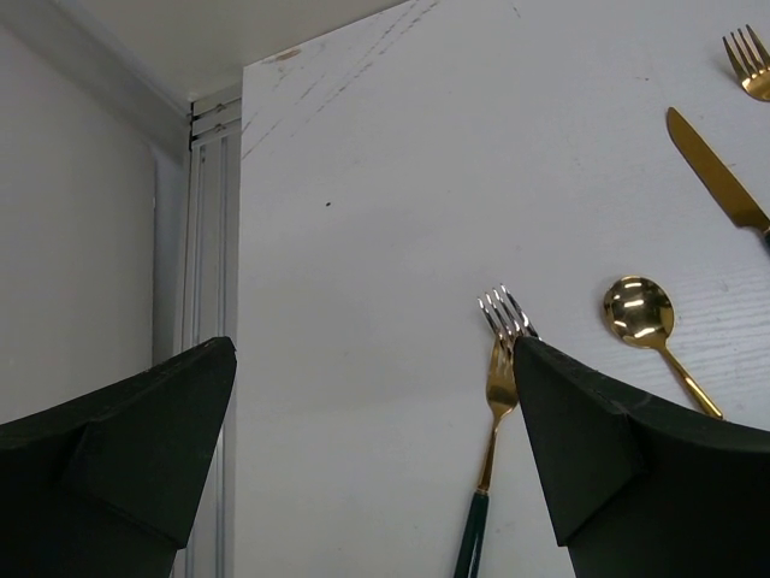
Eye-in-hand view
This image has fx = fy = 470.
gripper lateral delta to the gold utensil located at (509, 324):
right by 9.2 centimetres
the gold spoon located at (638, 306) distance from fingertips:
22.6 centimetres
the gold knife located at (723, 186) L/R of the gripper:
right
the gold fork located at (752, 72) sideways distance from gripper:
right by 26.4 centimetres
the gold utensil located at (509, 324) forward distance from tips along the tool axis:
11.3 centimetres
TCP approach offset of the gold knife located at (723, 186):
17.4 centimetres
gripper advance to level with the gold fork located at (752, 72):
24.8 centimetres
